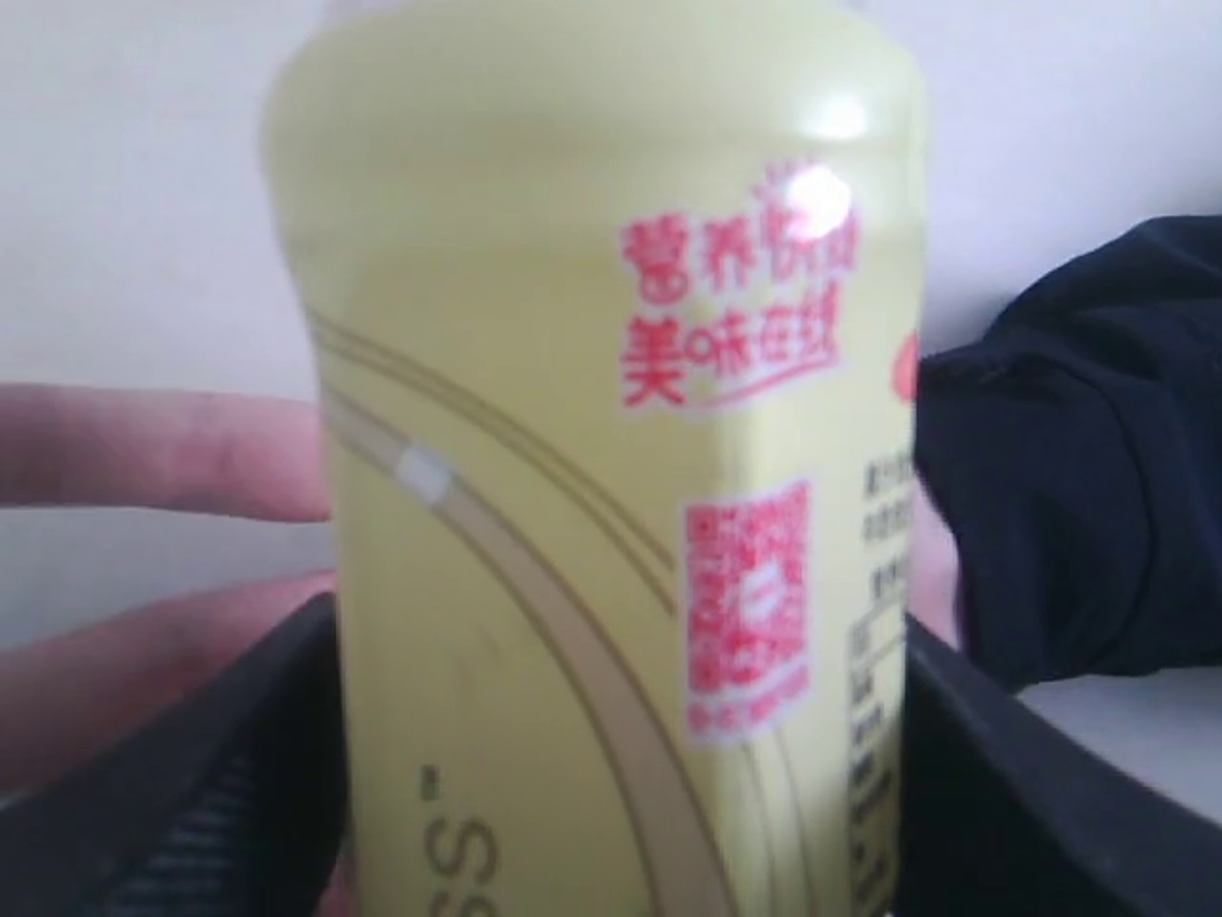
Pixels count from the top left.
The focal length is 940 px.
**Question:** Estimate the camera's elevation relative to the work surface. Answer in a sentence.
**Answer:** The camera is 24.3 centimetres above the work surface.

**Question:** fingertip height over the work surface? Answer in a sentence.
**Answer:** The tool tip's height over the work surface is 12.8 centimetres.

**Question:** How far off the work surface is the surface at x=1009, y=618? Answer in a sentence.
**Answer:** Relative to the work surface, the height of the surface at x=1009, y=618 is 5.5 centimetres.

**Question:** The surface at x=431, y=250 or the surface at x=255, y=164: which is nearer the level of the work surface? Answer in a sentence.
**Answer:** Of the surface at x=431, y=250 and the surface at x=255, y=164, the surface at x=255, y=164 is lower.

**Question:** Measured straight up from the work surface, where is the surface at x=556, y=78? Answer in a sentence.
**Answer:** The surface at x=556, y=78 is 18.9 centimetres above the work surface.

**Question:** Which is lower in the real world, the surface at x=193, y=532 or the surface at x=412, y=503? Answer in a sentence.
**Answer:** The one that's lower is the surface at x=193, y=532.

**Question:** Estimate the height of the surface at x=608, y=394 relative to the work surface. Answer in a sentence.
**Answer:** Measured up from the work surface, the surface at x=608, y=394 is at 18.4 centimetres.

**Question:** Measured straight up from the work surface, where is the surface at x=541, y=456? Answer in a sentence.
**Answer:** Measured up from the work surface, the surface at x=541, y=456 is at 18.0 centimetres.

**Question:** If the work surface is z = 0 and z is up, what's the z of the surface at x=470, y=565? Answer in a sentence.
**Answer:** The surface at x=470, y=565 is 17.3 centimetres above the work surface.

